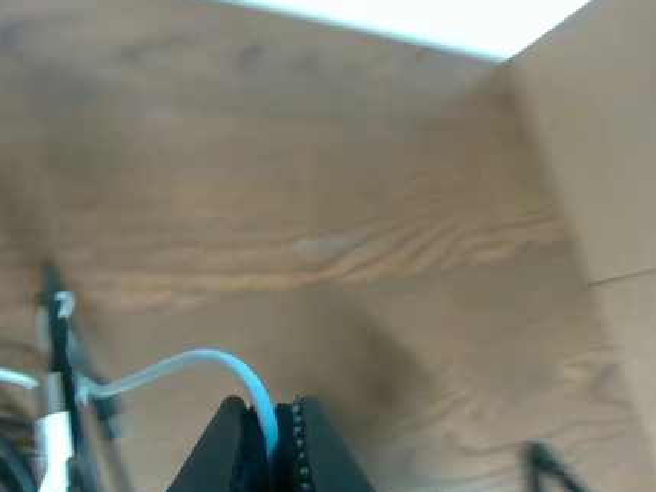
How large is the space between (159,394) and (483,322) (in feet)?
1.390

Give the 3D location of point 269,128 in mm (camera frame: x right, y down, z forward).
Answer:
(-65, -128, 542)

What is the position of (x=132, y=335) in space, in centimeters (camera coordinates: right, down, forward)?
(-15.8, 7.3, 38.8)

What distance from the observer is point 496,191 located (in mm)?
766

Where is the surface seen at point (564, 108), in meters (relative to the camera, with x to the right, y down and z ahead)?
(0.378, -0.222, 0.849)

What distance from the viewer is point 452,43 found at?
814 mm

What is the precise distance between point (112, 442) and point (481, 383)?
0.429 m

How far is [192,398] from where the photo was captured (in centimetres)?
40.2

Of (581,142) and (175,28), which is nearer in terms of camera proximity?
(175,28)

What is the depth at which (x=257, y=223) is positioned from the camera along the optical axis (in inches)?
19.43

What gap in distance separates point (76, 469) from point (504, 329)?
0.531 meters

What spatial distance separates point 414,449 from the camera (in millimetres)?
524

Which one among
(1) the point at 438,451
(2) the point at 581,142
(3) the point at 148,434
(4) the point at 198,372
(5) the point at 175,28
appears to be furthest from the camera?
(2) the point at 581,142

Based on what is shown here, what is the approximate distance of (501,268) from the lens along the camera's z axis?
71.0 cm

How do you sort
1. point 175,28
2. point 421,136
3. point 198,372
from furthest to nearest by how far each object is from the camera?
point 421,136, point 175,28, point 198,372

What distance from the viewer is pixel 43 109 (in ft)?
1.306

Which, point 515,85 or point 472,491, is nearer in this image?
point 472,491

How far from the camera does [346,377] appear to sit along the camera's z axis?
0.501 metres

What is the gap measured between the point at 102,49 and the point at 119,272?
21.7 centimetres

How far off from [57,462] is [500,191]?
0.667 m

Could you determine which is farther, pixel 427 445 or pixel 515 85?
pixel 515 85

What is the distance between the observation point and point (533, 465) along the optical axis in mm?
364

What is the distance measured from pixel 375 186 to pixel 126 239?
1.021 feet
